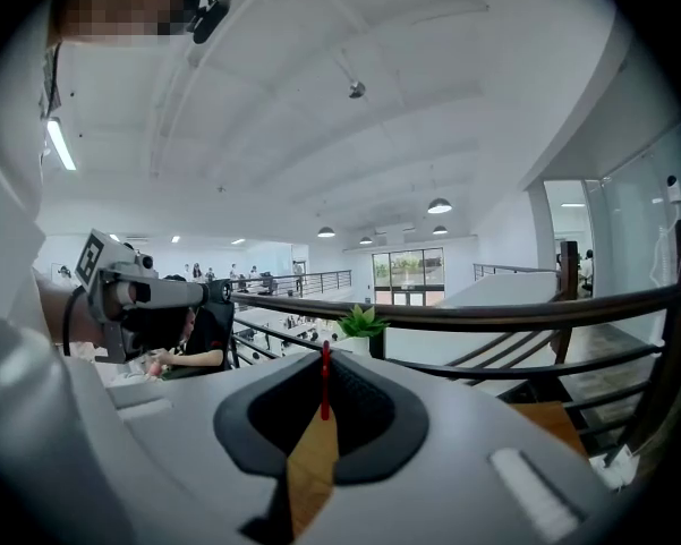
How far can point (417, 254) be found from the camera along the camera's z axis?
24.811 ft

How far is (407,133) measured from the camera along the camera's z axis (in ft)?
10.379

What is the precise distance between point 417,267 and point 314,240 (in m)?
4.816

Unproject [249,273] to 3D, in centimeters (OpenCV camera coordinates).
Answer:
(-367.9, 5.1, 641.5)

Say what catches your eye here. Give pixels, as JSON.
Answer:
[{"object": "thin red stick", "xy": [324, 393]}]

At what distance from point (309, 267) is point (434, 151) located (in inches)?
232.87

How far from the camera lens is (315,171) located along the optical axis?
463.0 cm

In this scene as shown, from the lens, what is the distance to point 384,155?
404.5cm

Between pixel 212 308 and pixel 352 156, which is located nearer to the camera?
pixel 212 308

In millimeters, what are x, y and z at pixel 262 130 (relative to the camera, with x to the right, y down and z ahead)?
(-1612, -3004, 2772)

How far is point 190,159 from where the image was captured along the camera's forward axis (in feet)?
9.299

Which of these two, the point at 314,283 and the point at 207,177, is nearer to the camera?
the point at 207,177

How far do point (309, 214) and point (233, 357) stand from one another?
19.921 feet

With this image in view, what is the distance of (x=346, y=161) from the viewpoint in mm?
4261

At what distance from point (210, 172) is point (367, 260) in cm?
675.5

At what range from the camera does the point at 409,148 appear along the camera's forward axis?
3.701 m

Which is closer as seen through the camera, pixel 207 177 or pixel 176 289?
pixel 176 289

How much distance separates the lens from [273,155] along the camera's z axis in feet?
12.051
